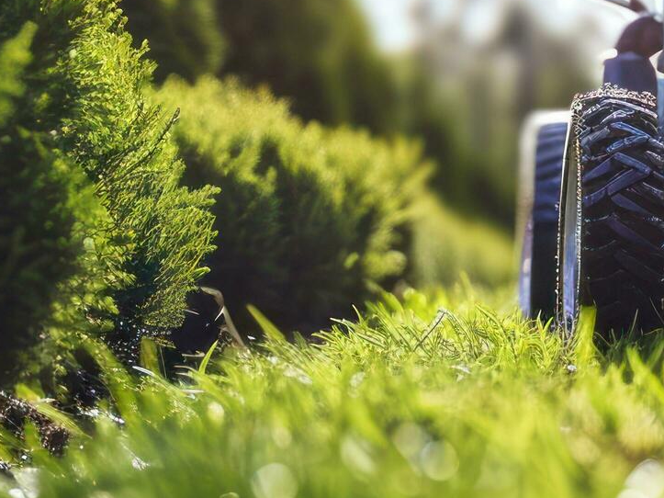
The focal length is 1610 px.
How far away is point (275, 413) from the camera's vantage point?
225 centimetres

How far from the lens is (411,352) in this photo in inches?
130

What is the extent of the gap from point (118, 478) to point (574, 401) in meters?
0.63

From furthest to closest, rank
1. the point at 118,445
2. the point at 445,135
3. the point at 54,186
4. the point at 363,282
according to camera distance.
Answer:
the point at 445,135 → the point at 363,282 → the point at 54,186 → the point at 118,445

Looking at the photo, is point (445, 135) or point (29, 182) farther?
point (445, 135)

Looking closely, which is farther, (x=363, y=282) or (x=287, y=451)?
(x=363, y=282)

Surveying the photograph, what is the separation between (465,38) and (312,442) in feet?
81.0

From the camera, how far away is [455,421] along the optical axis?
2.07 m

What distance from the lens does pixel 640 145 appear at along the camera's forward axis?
129 inches

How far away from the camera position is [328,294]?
5.50 m

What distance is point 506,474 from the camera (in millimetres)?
1667

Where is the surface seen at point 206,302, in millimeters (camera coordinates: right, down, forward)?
(-372, 165, 5032)

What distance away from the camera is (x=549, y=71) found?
26.9 metres

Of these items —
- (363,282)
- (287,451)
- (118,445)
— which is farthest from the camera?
(363,282)

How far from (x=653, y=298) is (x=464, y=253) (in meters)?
7.04

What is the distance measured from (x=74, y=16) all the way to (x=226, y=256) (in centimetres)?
189

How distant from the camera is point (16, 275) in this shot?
2695mm

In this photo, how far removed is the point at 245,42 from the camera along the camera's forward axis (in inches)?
352

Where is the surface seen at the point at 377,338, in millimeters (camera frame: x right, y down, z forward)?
(105, 199, 3605)

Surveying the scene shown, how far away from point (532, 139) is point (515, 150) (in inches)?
620

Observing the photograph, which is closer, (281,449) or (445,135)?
(281,449)

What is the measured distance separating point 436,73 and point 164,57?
30.2 feet

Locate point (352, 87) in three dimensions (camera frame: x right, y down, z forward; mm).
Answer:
(158, -1104, 11178)
